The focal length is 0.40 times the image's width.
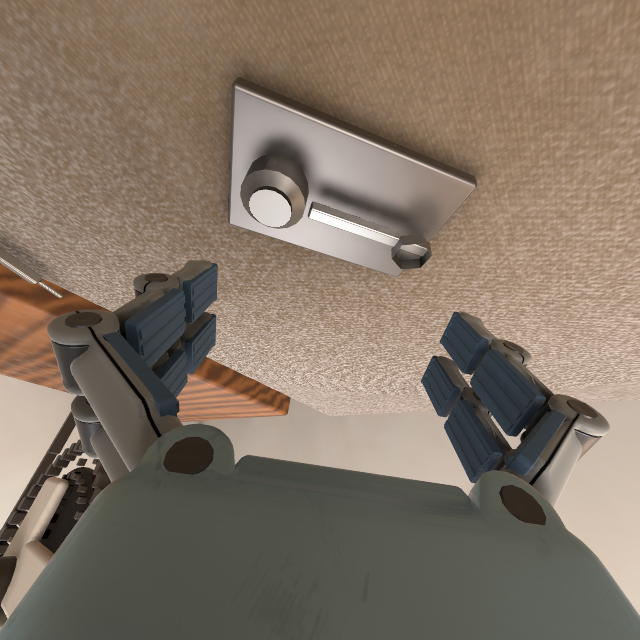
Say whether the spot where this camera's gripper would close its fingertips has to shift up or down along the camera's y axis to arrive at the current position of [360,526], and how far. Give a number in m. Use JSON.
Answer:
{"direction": "down", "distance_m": 0.027}

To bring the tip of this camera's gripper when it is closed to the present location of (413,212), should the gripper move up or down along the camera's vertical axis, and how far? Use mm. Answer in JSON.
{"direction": "up", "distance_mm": 82}

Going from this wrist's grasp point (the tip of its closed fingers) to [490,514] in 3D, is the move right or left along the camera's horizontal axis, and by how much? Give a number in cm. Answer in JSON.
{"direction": "right", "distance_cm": 2.5}

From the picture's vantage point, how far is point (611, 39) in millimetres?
127

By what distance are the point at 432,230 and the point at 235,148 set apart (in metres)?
0.150

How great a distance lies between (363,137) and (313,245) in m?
0.092

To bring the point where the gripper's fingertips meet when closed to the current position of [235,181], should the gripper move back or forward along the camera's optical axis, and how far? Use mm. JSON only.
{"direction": "forward", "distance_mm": 47}

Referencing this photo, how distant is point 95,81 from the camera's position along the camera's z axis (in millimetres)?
165

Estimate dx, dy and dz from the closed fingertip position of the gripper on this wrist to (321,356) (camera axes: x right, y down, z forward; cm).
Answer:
(-0.3, 5.6, 30.4)

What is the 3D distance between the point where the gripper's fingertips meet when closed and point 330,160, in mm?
109

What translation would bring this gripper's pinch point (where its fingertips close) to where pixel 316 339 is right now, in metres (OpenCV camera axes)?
(-0.010, 0.024, 0.257)

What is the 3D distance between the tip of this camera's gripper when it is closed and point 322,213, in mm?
88

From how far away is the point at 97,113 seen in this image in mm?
180

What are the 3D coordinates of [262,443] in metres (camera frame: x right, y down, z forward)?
(-0.297, 0.639, 1.428)

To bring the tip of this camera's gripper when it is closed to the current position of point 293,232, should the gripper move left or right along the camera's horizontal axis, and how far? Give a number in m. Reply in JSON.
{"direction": "left", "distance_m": 0.027}

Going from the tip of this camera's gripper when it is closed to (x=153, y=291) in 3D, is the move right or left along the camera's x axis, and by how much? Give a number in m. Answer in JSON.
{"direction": "left", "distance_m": 0.064}

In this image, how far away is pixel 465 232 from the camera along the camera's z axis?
8.78 inches

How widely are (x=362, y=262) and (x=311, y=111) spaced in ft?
0.395

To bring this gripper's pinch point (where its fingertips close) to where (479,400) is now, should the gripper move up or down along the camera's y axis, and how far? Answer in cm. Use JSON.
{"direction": "down", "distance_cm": 3.2}

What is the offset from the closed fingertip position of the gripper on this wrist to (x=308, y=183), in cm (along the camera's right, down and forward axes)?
(-1.3, -9.9, 4.2)
